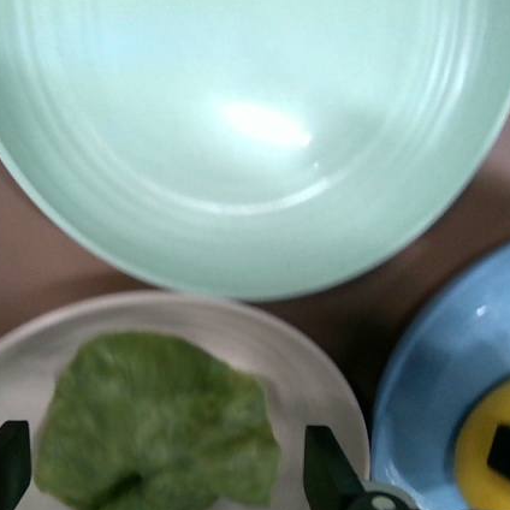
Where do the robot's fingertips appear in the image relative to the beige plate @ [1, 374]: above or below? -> Below
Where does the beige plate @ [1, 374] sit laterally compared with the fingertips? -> Left 6.7 centimeters
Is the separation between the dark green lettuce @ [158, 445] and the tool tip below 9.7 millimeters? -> No
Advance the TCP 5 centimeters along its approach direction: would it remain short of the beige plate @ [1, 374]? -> No
